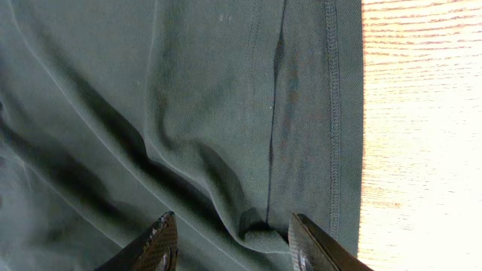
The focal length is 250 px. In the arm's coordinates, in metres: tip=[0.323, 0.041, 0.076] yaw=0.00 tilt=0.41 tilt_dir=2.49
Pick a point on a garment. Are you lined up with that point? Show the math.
Garment: at (181, 102)
Where the gripper would land: (278, 161)
Offset right in the image ≈ -0.079 m
Offset up in the image ≈ 0.042 m
Image right, in the arm's axes = (cos(yaw), sin(yaw)) = (cos(0.00), sin(0.00)) = (1.000, 0.000)
Image up, in the arm's axes = (-sin(yaw), cos(yaw)) = (0.000, 1.000)
Move = offset right × image right + offset up × image up = -0.079 × (1.000, 0.000) + 0.042 × (0.000, 1.000) = (-0.079, 0.042) m
Goal = tip + move = (0.323, 0.041) + (-0.079, 0.042) = (0.244, 0.083) m
Length of the move = √((-0.079)² + 0.042²) = 0.089 m
Lined up (within 0.02 m)? 0.089 ≥ 0.02, so no
